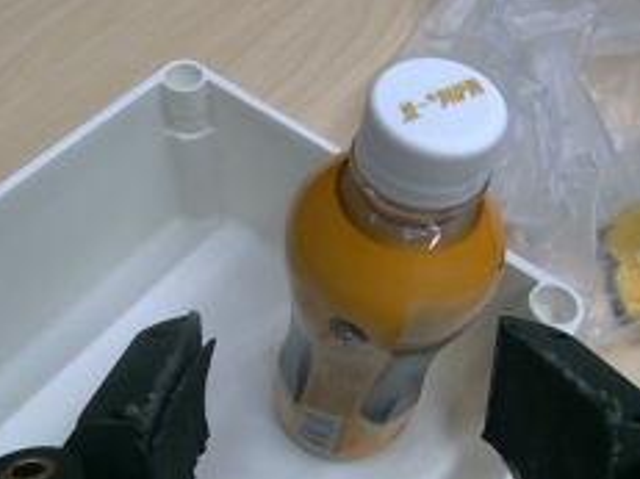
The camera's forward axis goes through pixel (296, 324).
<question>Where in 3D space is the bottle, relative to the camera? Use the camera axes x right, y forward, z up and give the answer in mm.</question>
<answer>[23, 136, 20]</answer>
